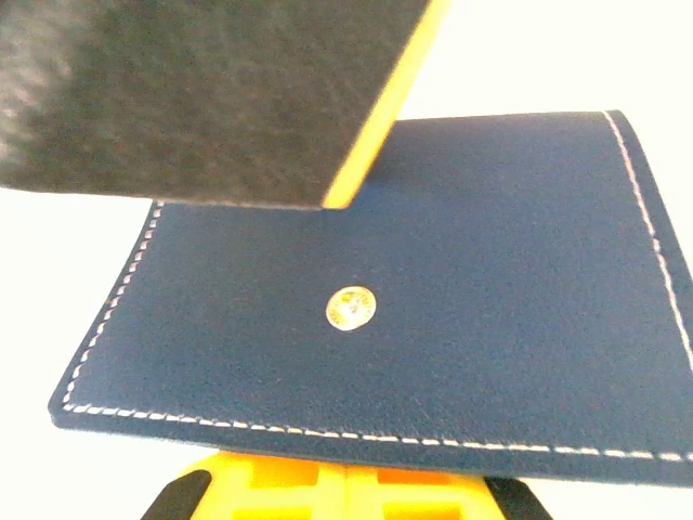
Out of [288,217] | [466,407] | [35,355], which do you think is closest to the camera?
[466,407]

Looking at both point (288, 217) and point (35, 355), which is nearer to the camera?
point (288, 217)

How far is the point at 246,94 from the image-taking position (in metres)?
0.039

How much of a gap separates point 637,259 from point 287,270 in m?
0.058

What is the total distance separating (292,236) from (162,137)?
0.046 m

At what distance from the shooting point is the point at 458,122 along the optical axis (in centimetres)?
9.1

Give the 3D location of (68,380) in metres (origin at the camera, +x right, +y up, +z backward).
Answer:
(-0.048, -0.020, -0.073)

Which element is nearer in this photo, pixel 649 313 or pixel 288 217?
pixel 649 313

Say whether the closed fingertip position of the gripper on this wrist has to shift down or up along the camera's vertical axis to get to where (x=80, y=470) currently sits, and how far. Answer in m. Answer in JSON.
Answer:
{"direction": "down", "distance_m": 0.024}

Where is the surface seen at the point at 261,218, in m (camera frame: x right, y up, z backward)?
(-0.017, 0.009, -0.085)

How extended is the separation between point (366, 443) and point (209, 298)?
0.037m

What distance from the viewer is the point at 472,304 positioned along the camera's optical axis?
68mm

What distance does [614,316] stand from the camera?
0.064 meters

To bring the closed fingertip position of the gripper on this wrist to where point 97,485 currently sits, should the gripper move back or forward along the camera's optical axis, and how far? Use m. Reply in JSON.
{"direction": "forward", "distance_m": 0.027}

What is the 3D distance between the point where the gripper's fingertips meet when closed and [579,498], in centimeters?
5.4

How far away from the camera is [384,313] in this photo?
0.069 meters

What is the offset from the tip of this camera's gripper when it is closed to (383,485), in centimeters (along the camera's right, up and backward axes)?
(0.5, 0.4, 3.3)

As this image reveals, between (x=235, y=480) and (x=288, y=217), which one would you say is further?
(x=288, y=217)

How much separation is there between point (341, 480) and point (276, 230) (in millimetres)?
45

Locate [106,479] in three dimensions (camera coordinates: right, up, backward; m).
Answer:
(-0.068, -0.061, -0.120)

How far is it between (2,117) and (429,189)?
0.217 feet

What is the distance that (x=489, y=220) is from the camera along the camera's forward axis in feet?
0.249

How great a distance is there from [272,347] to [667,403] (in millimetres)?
57

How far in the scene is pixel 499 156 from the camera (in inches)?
3.33

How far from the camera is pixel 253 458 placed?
0.069m

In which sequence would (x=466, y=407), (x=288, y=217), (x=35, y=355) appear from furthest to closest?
(x=35, y=355), (x=288, y=217), (x=466, y=407)

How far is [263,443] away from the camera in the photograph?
64 millimetres
